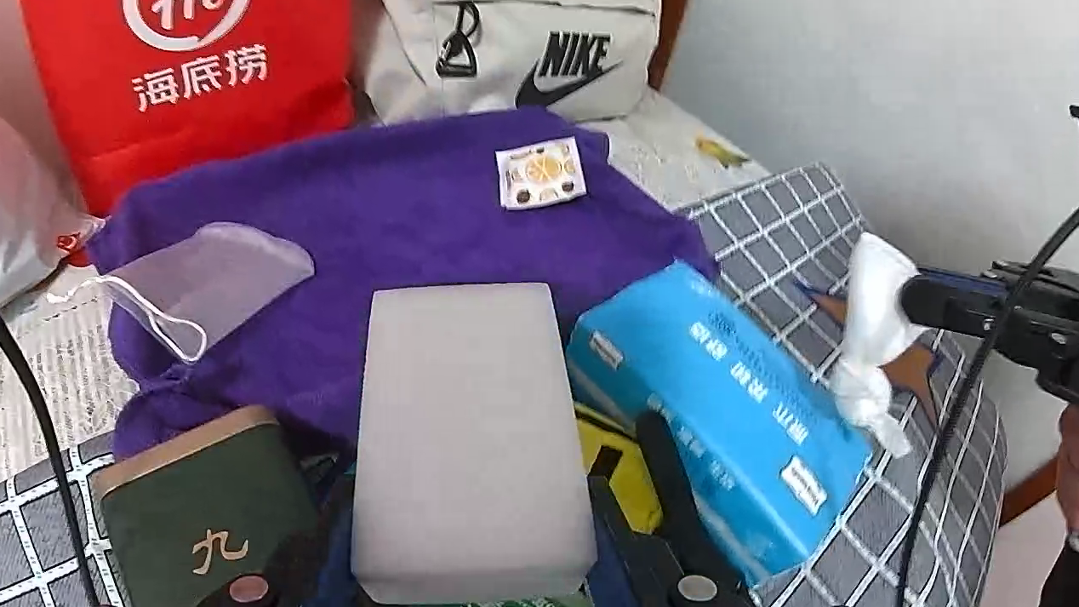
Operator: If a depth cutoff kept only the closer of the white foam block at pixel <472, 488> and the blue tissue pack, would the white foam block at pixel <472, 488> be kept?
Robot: yes
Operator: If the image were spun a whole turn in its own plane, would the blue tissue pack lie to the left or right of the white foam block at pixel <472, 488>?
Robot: right
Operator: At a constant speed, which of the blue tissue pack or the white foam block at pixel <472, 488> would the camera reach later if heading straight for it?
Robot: the blue tissue pack
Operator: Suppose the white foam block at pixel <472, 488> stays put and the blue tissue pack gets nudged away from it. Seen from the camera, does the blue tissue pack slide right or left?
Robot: right
